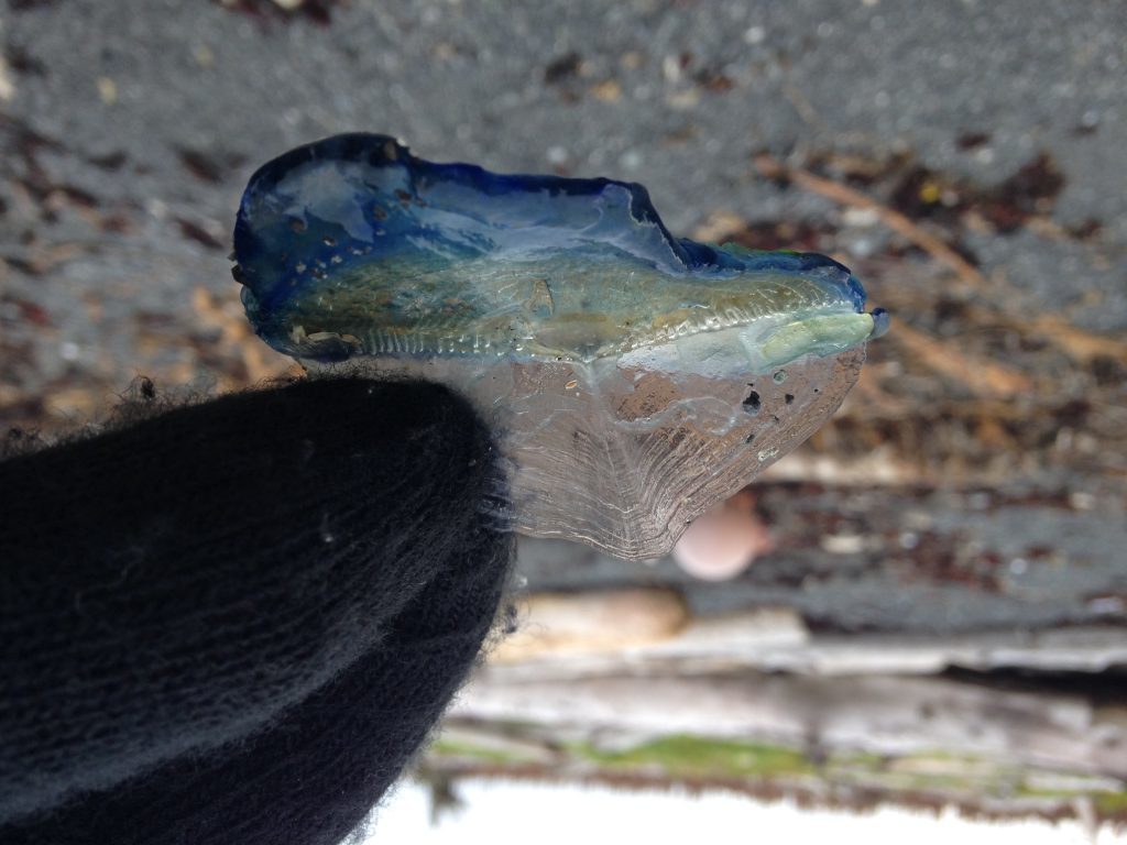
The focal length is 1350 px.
**longest dimension the gelatinous tissue**
Approximately 0.052 m

